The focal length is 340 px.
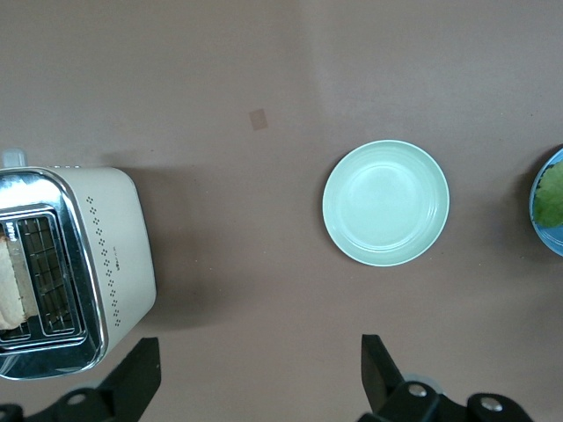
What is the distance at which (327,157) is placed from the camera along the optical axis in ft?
1.793

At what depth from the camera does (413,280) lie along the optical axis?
57.5cm

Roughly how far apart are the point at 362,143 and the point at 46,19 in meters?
0.524

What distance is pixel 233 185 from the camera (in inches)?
21.77

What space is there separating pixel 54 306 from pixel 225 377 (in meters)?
0.316

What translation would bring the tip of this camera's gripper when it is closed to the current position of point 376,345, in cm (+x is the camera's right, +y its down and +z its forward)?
(4.7, -1.0, -2.8)

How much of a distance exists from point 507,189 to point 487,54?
0.214 metres

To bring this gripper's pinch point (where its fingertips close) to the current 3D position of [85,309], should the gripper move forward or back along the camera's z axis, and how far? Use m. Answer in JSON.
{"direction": "forward", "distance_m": 0.228}

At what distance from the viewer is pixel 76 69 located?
0.528m

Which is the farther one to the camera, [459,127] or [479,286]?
[479,286]

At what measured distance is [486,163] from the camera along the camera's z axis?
54.7 cm

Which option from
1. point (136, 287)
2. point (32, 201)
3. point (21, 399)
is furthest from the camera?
point (21, 399)

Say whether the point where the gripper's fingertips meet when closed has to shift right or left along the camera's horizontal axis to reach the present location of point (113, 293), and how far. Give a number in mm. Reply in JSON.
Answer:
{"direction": "left", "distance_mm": 204}

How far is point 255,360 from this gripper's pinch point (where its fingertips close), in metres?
0.476

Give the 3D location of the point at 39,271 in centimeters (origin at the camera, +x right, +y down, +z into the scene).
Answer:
(-28.6, 6.6, 39.4)

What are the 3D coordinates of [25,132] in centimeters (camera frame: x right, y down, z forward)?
(-41.5, -13.2, 54.1)

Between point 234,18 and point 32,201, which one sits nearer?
point 32,201

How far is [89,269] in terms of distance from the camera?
38.8cm

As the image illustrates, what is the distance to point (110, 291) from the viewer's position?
1.374 feet

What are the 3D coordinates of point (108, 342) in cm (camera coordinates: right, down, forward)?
(-21.2, 15.4, 40.8)

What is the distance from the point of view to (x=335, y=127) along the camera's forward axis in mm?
540

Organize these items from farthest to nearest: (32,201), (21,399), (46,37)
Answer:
(21,399) → (46,37) → (32,201)

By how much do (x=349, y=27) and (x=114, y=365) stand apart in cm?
68.8

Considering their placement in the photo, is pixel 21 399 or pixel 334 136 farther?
pixel 21 399

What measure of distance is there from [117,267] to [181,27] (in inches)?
14.55

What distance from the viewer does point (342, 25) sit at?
1.701 ft

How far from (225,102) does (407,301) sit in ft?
1.463
